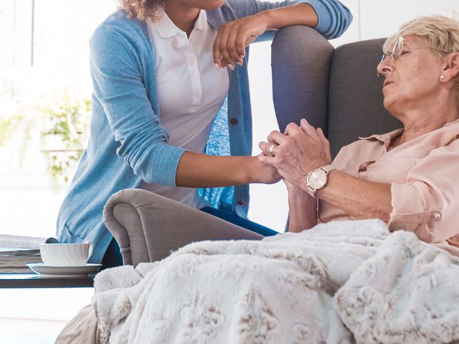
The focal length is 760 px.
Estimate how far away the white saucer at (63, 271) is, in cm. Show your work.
Opposite edges: (30, 269), (99, 271)
True size ~ 14.9 cm
Apparent size = sqrt((99 - 30)**2 + (271 - 269)**2) = 69 px
Distance = focal length * true size / apparent size = 760 * 14.9 / 69 = 164.1 cm
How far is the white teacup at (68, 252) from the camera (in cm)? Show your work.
Opposite edges: (40, 255), (90, 254)
True size ~ 10.9 cm
Apparent size = sqrt((90 - 40)**2 + (255 - 254)**2) = 50 px
Distance = focal length * true size / apparent size = 760 * 10.9 / 50 = 165.7 cm
